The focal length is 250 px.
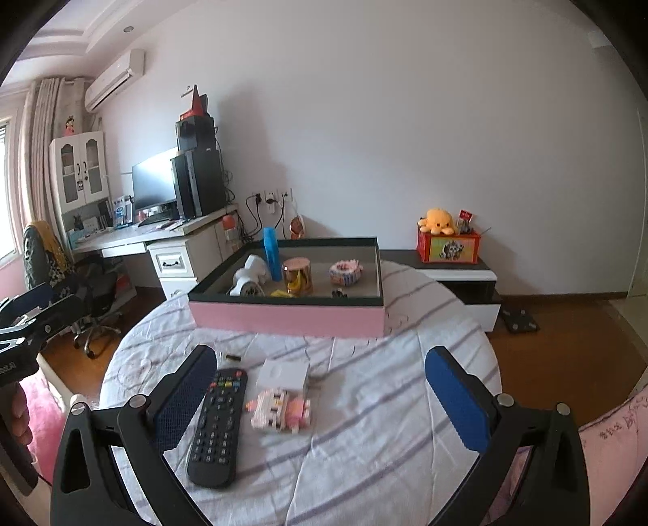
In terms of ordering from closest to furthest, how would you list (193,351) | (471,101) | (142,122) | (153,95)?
(193,351) < (471,101) < (153,95) < (142,122)

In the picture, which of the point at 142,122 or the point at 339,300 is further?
the point at 142,122

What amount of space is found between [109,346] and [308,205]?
1.760m

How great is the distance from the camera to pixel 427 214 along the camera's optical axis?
116.8 centimetres

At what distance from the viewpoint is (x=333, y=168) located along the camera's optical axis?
50.51 inches

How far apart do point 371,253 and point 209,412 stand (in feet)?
1.316

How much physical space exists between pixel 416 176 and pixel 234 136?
1.092 meters

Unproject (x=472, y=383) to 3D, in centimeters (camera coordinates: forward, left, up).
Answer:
(7.1, -5.5, -3.8)

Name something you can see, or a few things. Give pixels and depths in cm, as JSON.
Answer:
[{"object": "pink box", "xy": [288, 318], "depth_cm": 31.1}, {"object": "pink block toy", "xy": [282, 411], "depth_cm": 19.2}, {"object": "white box", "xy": [284, 374], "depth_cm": 23.7}, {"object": "remote", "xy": [219, 425], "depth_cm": 18.6}]

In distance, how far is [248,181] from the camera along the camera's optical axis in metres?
1.395

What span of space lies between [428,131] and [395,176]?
33.3cm

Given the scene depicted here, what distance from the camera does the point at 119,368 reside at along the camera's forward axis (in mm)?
256

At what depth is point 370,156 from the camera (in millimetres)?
1220

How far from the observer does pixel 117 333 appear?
141.4cm

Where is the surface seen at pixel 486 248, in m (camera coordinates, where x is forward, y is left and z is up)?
(1.290, -1.033, 0.178)

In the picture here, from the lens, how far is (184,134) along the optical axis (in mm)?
1047

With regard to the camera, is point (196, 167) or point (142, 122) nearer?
point (196, 167)

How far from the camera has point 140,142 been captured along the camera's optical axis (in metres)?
1.382
